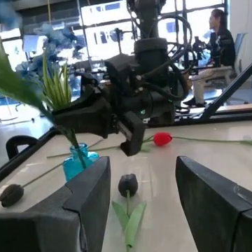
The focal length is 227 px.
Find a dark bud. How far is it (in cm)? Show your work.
Position in the image: (128, 185)
Edges: (126, 174), (129, 196)
Apparent span = √((129 - 126)² + (196 - 174)²) = 22 px
Physical span ≈ 4.0 cm
Distance from the camera = focal length · physical span / apparent span = 227 · 4.0 / 22 = 41.3 cm
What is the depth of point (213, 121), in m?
0.696
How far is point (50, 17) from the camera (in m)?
4.272
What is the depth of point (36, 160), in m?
0.616
